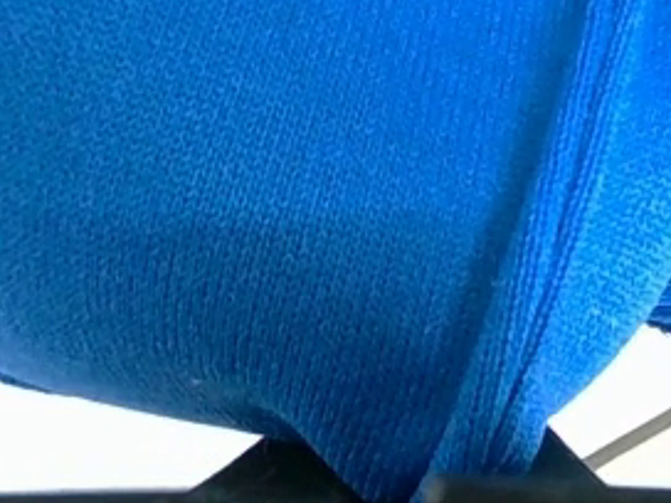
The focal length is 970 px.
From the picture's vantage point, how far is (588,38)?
8.2 cm

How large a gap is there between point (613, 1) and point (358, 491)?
47 mm

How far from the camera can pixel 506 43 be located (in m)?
0.084

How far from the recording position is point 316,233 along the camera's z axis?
0.277 ft

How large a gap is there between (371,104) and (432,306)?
0.018 metres

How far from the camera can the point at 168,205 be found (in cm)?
8.6

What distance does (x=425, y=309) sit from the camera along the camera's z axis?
0.276ft

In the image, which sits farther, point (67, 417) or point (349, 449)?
point (67, 417)

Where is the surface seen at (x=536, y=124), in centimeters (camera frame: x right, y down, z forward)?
(1.7, -1.1, 8.3)

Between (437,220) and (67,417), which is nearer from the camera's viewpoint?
(437,220)

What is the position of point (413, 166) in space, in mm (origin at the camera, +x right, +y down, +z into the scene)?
(7, -7, 84)

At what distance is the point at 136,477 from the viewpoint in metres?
0.205

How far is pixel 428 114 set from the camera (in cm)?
8.4

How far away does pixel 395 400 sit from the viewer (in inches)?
3.35

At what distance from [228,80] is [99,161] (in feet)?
0.043

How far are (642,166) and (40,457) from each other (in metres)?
0.142

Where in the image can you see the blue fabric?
[309,45]
